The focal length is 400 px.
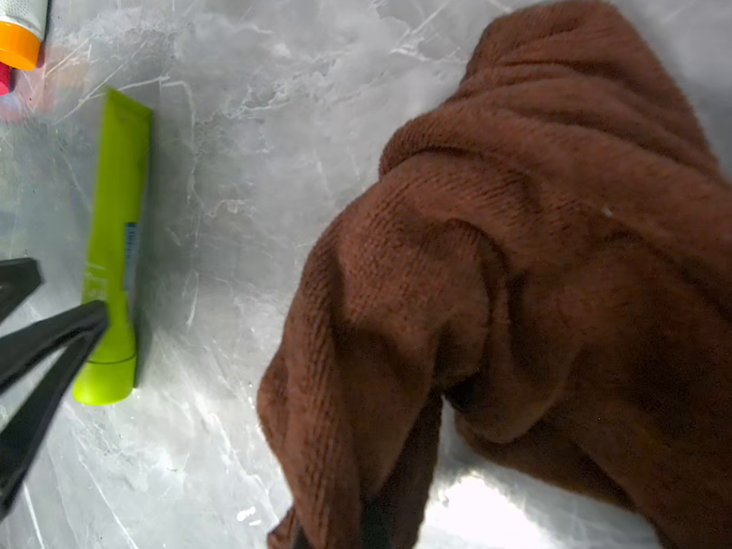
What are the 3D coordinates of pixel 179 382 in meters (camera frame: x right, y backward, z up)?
(-0.098, -0.197, -0.052)

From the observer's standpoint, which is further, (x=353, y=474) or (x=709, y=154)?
(x=709, y=154)

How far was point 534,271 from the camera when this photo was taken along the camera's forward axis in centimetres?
10.3

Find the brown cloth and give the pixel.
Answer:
(574, 298)

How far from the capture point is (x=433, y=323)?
94 mm

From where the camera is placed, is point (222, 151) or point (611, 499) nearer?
point (611, 499)

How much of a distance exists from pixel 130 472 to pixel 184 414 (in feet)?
0.207

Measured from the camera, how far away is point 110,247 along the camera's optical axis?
0.189 m

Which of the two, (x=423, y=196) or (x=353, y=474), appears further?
(x=423, y=196)

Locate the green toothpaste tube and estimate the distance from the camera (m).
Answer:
[118,223], 0.192 m

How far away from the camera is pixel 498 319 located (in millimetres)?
106

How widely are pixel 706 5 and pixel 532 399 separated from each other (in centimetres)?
10.0

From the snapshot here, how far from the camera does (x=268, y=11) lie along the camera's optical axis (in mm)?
172

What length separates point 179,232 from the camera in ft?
0.648

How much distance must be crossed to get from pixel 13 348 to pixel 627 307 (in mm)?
188

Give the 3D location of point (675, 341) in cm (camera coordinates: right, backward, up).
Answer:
(6.8, -9.6, -1.4)

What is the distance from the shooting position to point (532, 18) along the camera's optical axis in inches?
4.53

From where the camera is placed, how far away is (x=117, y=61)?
229mm
